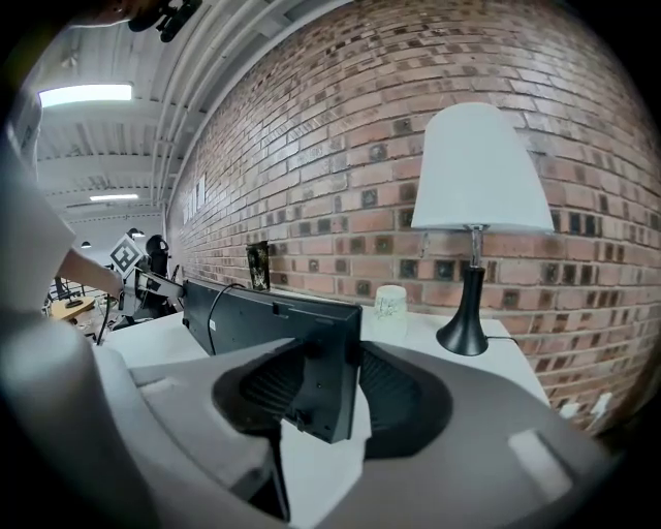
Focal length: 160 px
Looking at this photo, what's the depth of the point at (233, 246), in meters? 0.802 meters.
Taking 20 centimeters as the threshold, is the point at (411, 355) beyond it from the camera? No.
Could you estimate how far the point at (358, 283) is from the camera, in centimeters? 43.2 centimeters.
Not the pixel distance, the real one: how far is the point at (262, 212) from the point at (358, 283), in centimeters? 50.1 centimeters.
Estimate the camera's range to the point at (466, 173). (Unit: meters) 0.130 meters.
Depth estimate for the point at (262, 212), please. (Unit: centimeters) 62.0 centimeters.
